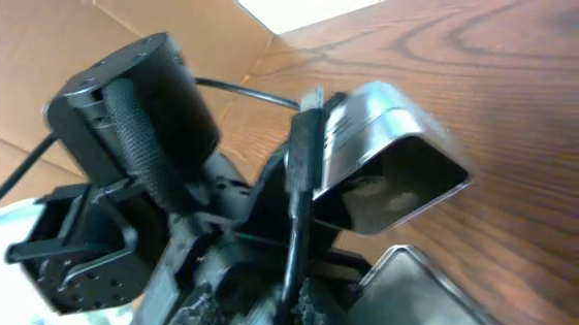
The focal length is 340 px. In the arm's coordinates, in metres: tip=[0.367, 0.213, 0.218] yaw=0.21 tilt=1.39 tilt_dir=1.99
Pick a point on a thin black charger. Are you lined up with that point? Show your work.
Thin black charger: at (291, 257)
Going straight down, the gripper lands at: (277, 322)
Gap right in the image ~ 0.019 m
Gap up in the image ~ 0.007 m
Image right, in the arm's axes = (cos(yaw), sin(yaw)) = (cos(0.21), sin(0.21)) = (0.978, 0.208)
Image up, in the arm's axes = (-sin(yaw), cos(yaw)) = (-0.208, 0.978)
Move = gap right * image right + gap up * image up = 0.019 * (0.978, 0.208) + 0.007 * (-0.208, 0.978) = (0.017, 0.011) m
Goal = tip + move = (0.367, 0.213) + (0.017, 0.011) = (0.384, 0.224) m
Distance to move = sqrt(0.017**2 + 0.011**2) = 0.02025 m
Lined up (within 0.02 m)? 0.02025 >= 0.02, so no
